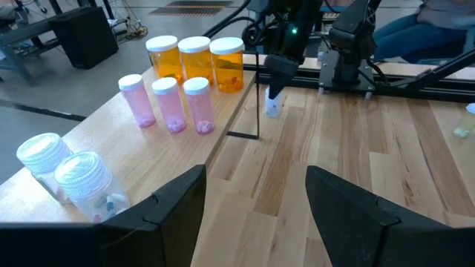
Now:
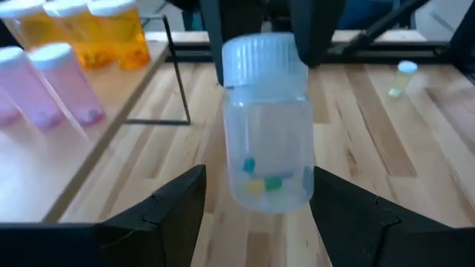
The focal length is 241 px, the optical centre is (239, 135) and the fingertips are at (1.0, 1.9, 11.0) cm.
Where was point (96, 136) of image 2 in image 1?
[211, 143]
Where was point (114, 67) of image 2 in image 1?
[216, 90]
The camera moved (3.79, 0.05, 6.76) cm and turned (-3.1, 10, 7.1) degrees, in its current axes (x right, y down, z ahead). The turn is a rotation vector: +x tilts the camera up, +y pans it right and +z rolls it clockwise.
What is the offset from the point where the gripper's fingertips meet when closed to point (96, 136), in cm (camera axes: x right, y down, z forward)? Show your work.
Same point in image 1: (211, 143)
Lens distortion: small
Corrected for the turn = (211, 143) rotated by (3.1, -10, -7.1) degrees = (168, 136)
Disparity in x = 168 - 96 = 72 px
Pixels from centre = 168 - 239 = -71 px
Depth = (focal length × move right - pixels from centre × move ahead) / disparity = (241 × 3.79 - (-71) × 6.76) / 72 = (913.39 - (-479.96)) / 72 = 1393.35 / 72 = 19.4 cm
Right of the camera = (x - centre x) × depth / focal length = (96 - 239) × 19.4 / 241 = -11.5 cm
Down from the camera = (y - centre y) × depth / focal length = (136 - 135) × 19.4 / 241 = 0.1 cm
From the fingertips = (right, down, depth) - fingertips = (-11.5, 0.1, 19.4) - (1.0, 1.9, 11.0) = (-12.5, -1.8, 8.4) cm
Between the fingers? no
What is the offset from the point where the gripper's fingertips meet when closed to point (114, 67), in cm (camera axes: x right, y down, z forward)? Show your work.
Same point in image 1: (216, 90)
Lens distortion: small
Corrected for the turn = (216, 90) rotated by (3.1, -10, -7.1) degrees = (165, 81)
Disparity in x = 165 - 114 = 51 px
Pixels from centre = 165 - 239 = -74 px
Depth = (focal length × move right - pixels from centre × move ahead) / disparity = (241 × 3.79 - (-74) × 6.76) / 51 = (913.39 - (-500.24)) / 51 = 1413.63 / 51 = 27.7 cm
Right of the camera = (x - centre x) × depth / focal length = (114 - 239) × 27.7 / 241 = -14.4 cm
Down from the camera = (y - centre y) × depth / focal length = (67 - 135) × 27.7 / 241 = -7.8 cm
From the fingertips = (right, down, depth) - fingertips = (-14.4, -7.8, 27.7) - (1.0, 1.9, 11.0) = (-15.4, -9.7, 16.7) cm
Between the fingers? no
